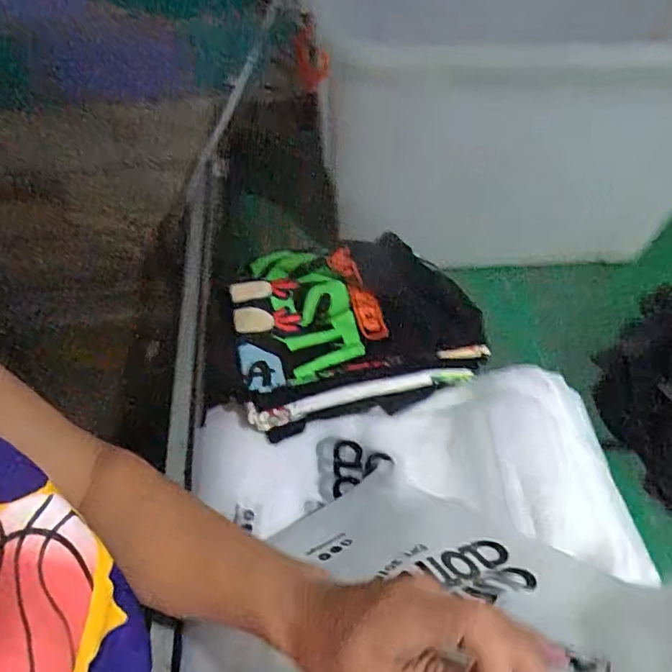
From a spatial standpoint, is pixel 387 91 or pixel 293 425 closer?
pixel 293 425

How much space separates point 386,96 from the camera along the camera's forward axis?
2.880ft

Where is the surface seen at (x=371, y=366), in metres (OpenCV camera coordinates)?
(0.039, 0.033, 0.600)

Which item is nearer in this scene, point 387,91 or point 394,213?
point 387,91

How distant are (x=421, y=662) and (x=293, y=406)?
1.140 ft

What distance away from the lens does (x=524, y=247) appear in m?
1.056

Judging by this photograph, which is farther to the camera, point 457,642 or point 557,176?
point 557,176

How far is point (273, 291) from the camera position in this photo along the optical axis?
0.639 metres

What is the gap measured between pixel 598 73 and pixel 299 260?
419 mm

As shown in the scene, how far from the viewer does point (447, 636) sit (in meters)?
0.255

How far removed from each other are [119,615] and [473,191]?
850 millimetres

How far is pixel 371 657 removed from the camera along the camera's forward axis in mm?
267

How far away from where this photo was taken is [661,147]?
2.652 feet

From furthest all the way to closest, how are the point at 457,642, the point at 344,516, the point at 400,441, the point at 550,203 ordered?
the point at 550,203 → the point at 400,441 → the point at 344,516 → the point at 457,642

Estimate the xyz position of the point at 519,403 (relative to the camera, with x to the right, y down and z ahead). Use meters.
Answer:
(0.200, 0.074, 0.603)

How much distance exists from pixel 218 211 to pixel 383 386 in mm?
592

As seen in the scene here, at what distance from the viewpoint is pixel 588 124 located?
29.94 inches

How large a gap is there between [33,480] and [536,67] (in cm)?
66.2

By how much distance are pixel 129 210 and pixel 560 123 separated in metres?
0.614

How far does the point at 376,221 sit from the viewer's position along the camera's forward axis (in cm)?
115.8

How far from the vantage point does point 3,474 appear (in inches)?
10.43

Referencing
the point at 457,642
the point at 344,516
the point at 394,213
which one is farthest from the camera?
the point at 394,213

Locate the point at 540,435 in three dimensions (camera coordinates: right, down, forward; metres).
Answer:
(0.215, 0.105, 0.582)
